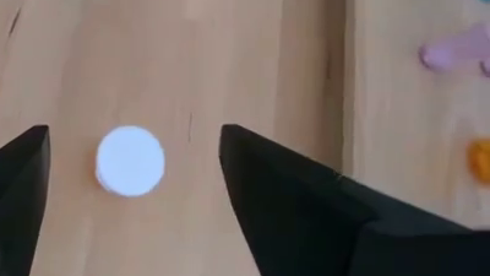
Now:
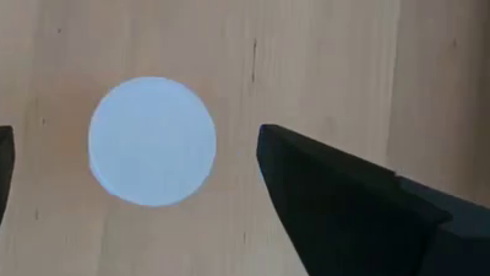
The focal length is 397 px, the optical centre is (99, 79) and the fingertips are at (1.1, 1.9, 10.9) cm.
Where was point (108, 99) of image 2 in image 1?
[104, 141]
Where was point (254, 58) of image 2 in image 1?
[190, 125]
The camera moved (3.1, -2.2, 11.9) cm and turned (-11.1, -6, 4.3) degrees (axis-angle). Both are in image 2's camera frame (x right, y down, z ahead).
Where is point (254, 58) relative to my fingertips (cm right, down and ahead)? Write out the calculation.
In image 1: (190, 125)
Lens distortion: small
Corrected for the turn = (190, 125) rotated by (11.1, 6, -4.3) degrees = (235, 39)
Disparity in x = 235 - 254 = -19 px
Pixels from centre = 235 - 99 = 136 px
Depth = (focal length · move right - pixels from centre · move ahead) / disparity = (397 · 3.1 - 136 · 11.9) / (-19) = (1230.7 - 1618.4) / (-19) = -387.7 / (-19) = 20.4 cm
Right of the camera = (x - centre x) · depth / focal length = (254 - 99) · 20.4 / 397 = 8.0 cm
Down from the camera = (y - centre y) · depth / focal length = (58 - 79) · 20.4 / 397 = -1.1 cm
From the fingertips = (right, down, depth) - fingertips = (8.0, -1.1, 20.4) - (1.1, 1.9, 10.9) = (6.9, -3.0, 9.5) cm
Between the fingers? no
